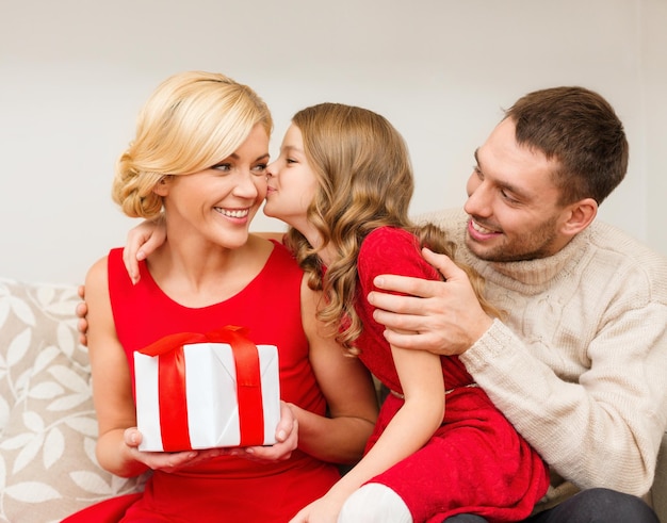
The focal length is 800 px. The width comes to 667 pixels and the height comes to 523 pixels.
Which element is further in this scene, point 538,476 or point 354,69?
point 354,69

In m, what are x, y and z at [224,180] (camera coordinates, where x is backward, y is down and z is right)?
(-1.54, -0.15, -0.21)

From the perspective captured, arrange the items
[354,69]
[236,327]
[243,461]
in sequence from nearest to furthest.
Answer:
[236,327]
[243,461]
[354,69]

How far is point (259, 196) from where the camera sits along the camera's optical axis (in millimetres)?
1587

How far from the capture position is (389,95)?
7.41ft

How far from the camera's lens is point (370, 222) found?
1.56 meters

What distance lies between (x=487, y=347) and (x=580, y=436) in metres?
0.23

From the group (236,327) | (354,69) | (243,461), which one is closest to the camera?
(236,327)

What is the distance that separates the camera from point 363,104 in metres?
2.24

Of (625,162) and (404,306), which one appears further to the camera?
(625,162)

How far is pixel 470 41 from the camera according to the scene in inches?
89.4

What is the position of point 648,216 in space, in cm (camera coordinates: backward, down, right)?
(-242, -13, 95)

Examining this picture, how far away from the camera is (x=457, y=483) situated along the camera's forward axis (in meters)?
1.34

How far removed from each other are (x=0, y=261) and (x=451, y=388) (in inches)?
53.2

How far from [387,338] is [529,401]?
278mm

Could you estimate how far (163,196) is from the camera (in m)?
1.64

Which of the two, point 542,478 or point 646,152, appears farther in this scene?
point 646,152

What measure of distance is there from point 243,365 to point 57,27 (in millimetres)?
1266

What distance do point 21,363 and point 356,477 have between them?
3.02 feet

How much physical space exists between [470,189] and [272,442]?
0.72 metres

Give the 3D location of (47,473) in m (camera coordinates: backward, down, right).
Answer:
(-1.69, 0.45, -0.60)

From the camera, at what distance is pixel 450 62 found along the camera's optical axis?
7.45 ft

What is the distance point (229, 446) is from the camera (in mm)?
1327
